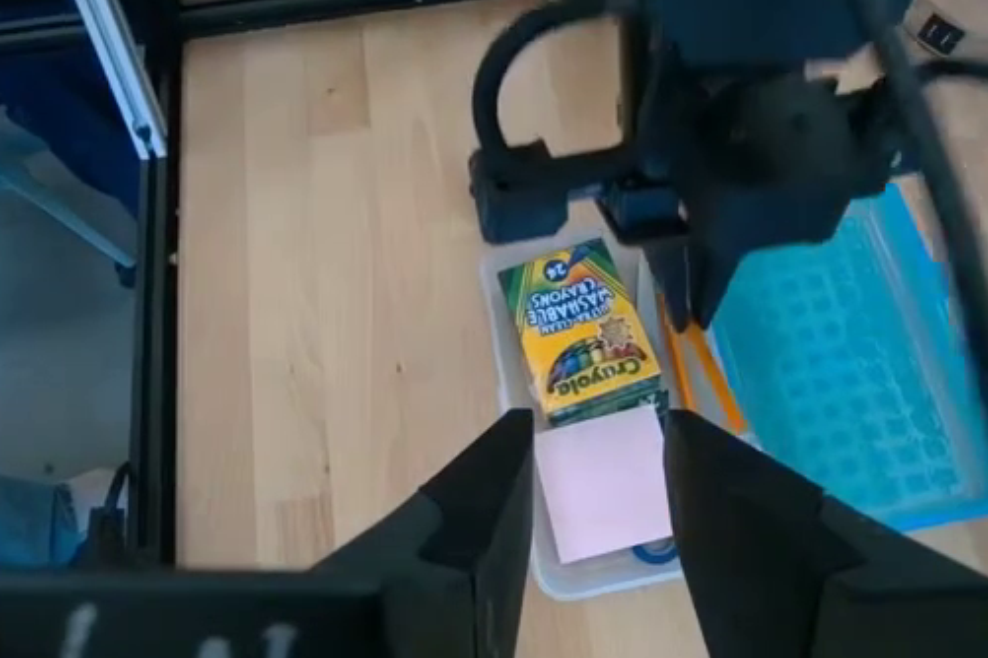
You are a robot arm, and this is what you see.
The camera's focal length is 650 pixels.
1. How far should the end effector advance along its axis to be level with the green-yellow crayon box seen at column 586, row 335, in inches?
10.3
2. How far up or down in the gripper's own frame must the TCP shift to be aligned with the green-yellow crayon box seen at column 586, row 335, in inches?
3.1 down
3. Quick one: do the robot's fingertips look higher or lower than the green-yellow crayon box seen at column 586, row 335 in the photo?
lower
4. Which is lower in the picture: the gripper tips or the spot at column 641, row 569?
the spot at column 641, row 569
